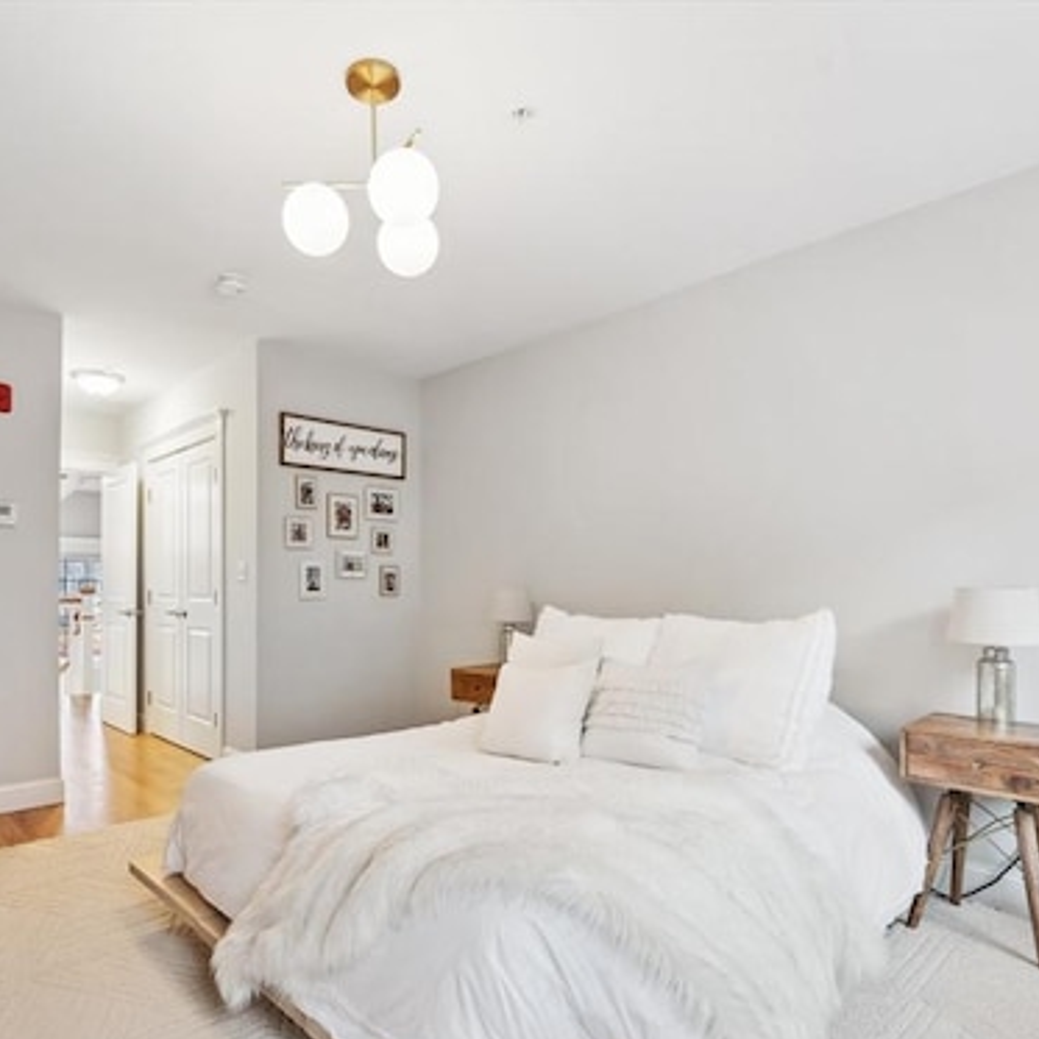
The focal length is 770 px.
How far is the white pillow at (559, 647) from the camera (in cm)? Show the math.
Opposite edges: (507, 649), (601, 652)
Actual size: about 35.3 cm
Apparent size = sqrt((601 - 507)^2 + (652 - 649)^2) = 94 px
Distance from the camera = focal length * actual size / apparent size = 770 * 35.3 / 94 = 289.2 cm
